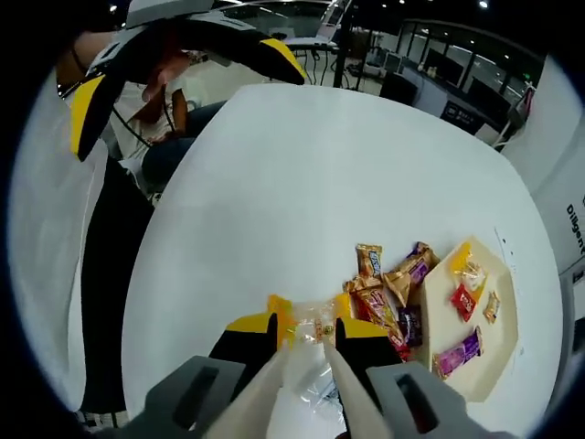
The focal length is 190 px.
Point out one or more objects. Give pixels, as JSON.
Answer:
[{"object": "beige hexagonal tray", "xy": [505, 302]}]

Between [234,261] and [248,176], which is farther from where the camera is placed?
[248,176]

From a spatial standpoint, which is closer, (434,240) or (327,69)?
(434,240)

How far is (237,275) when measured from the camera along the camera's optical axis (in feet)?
0.571

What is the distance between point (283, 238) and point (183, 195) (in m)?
0.153

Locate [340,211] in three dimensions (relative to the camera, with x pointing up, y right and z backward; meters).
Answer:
(0.018, 0.042, -0.221)

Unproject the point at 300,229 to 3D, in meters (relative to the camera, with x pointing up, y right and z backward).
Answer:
(-0.002, -0.004, -0.205)

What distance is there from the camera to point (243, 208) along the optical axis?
8.43 inches

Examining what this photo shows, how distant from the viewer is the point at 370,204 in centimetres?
23.0

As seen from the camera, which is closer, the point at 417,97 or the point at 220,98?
the point at 417,97

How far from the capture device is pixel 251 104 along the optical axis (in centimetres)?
36.0

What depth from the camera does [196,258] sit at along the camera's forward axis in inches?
7.03

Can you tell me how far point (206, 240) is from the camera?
19.0cm

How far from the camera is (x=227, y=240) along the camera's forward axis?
192 millimetres

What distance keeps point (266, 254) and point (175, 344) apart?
13.6 cm

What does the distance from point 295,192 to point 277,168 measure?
5.0 cm

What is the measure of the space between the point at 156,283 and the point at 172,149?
60.9 cm

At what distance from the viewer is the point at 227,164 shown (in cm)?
25.2
